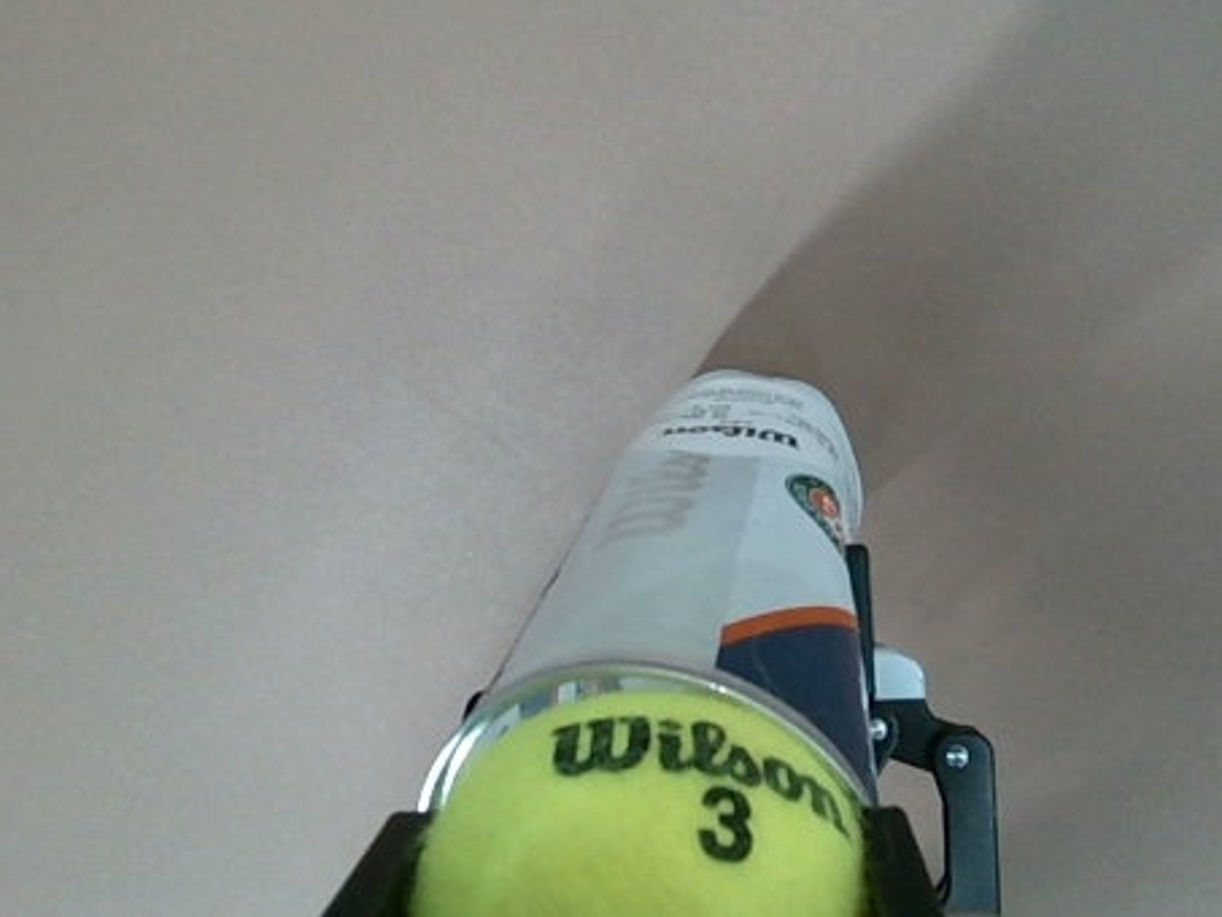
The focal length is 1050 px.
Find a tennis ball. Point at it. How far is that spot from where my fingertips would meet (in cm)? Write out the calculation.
Where the fingertips would meet: at (647, 850), depth ≈ 16.4 cm
Tennis ball: at (640, 904), depth ≈ 12.0 cm
Forward = object depth − fingertip depth = 12.0 − 16.4 = -4.4 cm
Right of the fingertips ≈ 0.2 cm
Down from the fingertips ≈ -1.0 cm
Straight-line distance = √(forward² + right² + down²) = √((-4.4)² + 0.2² + (-1.0)²) = 4.5 cm
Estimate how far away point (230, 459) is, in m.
0.396
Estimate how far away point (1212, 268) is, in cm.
31.1
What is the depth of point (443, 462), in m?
0.382
